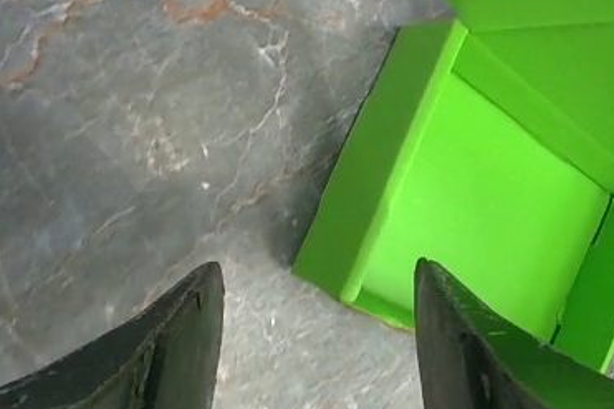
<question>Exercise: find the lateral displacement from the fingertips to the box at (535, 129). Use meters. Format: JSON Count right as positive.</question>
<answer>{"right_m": 0.07}</answer>
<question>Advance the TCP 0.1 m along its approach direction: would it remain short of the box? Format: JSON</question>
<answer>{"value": false}</answer>
